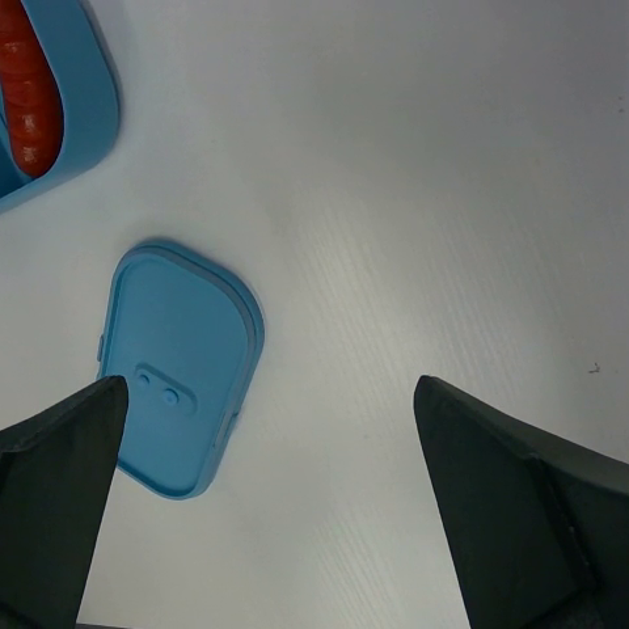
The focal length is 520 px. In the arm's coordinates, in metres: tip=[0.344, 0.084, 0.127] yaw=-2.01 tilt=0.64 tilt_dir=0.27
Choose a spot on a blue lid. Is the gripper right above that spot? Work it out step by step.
Blue lid: at (184, 328)
Where the gripper would land: (377, 275)
Offset right in the image ~ -0.111 m
Offset up in the image ~ -0.044 m
Image right, in the arm's axes = (cos(yaw), sin(yaw)) = (cos(-2.01), sin(-2.01)) = (-0.425, -0.905)
Image up, in the arm's axes = (-sin(yaw), cos(yaw)) = (0.905, -0.425)
Move = offset right * image right + offset up * image up = -0.111 * (-0.425, -0.905) + (-0.044) * (0.905, -0.425) = (0.007, 0.119) m
Goal = tip + move = (0.344, 0.084) + (0.007, 0.119) = (0.351, 0.203) m
Distance to move = sqrt(0.007**2 + 0.119**2) = 0.119 m
Lined up (within 0.02 m)? 0.119 >= 0.02, so no
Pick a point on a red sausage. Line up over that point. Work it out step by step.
Red sausage: at (29, 88)
Where the gripper would land: (377, 275)
Offset right in the image ~ -0.171 m
Offset up in the image ~ 0.086 m
Image right, in the arm's axes = (cos(yaw), sin(yaw)) = (cos(-2.01), sin(-2.01)) = (-0.425, -0.905)
Image up, in the arm's axes = (-sin(yaw), cos(yaw)) = (0.905, -0.425)
Move = offset right * image right + offset up * image up = -0.171 * (-0.425, -0.905) + 0.086 * (0.905, -0.425) = (0.151, 0.118) m
Goal = tip + move = (0.344, 0.084) + (0.151, 0.118) = (0.495, 0.202) m
Distance to move = sqrt(0.151**2 + 0.118**2) = 0.192 m
Lined up before moving (within 0.02 m)? 0.192 >= 0.02, so no
